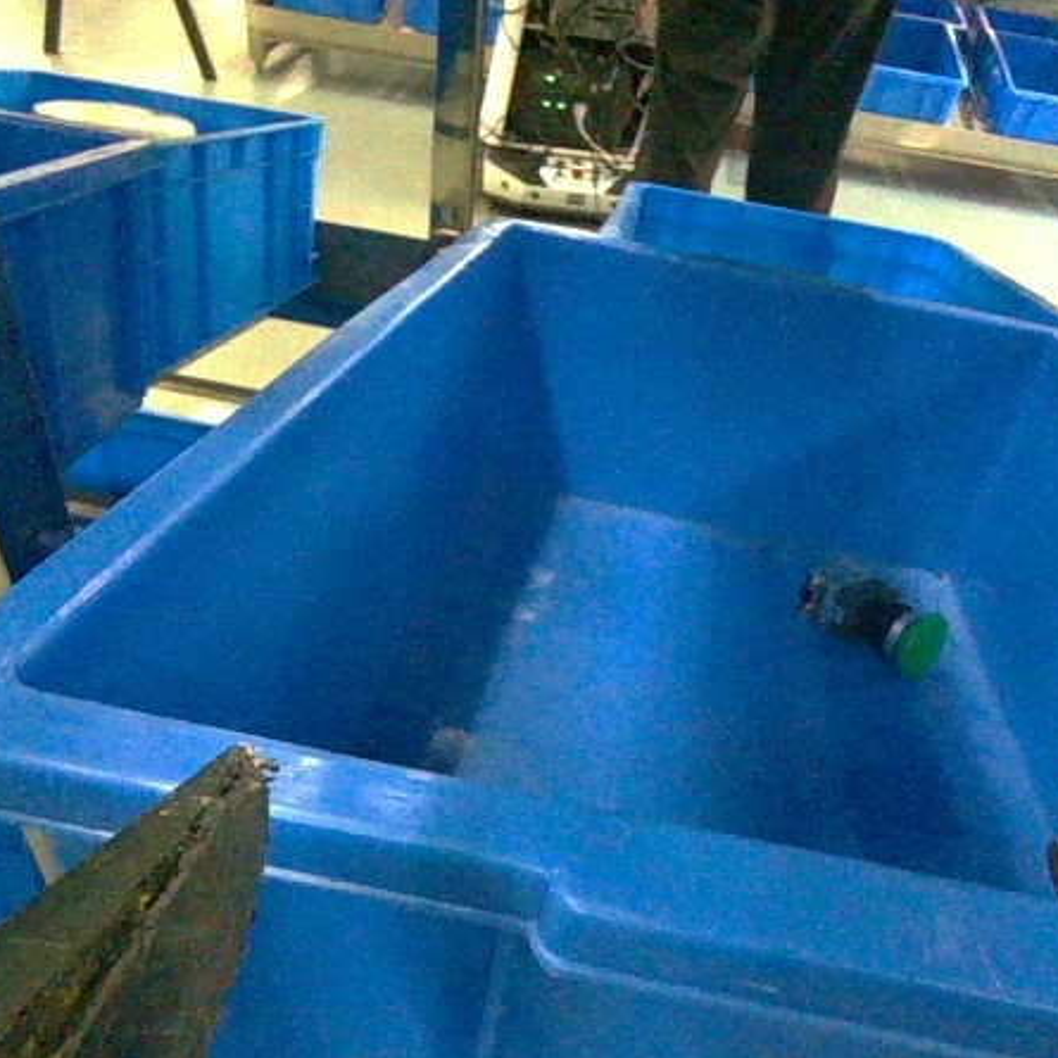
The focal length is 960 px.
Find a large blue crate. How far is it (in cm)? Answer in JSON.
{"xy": [514, 821], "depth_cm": 15.5}
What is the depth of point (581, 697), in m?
0.462
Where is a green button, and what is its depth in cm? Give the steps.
Position in the image: (885, 624)
Opposite edges: (806, 578), (937, 651)
Span in pixels = √((937 − 806)² + (651 − 578)²) = 150 px
Real span ≈ 8.0 cm
Distance from the camera = focal length × real span / span in pixels = 960 × 8.0 / 150 = 51.2 cm
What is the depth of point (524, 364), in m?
0.596
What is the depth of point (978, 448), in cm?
57.9
